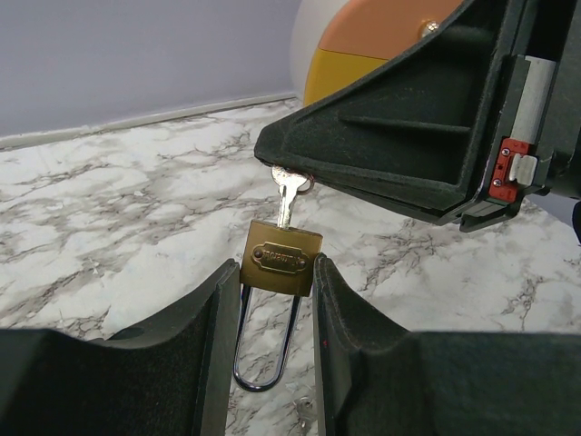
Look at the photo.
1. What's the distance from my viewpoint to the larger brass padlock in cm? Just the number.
13.8
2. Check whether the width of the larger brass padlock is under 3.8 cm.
Yes.
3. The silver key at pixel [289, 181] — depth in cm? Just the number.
14.8
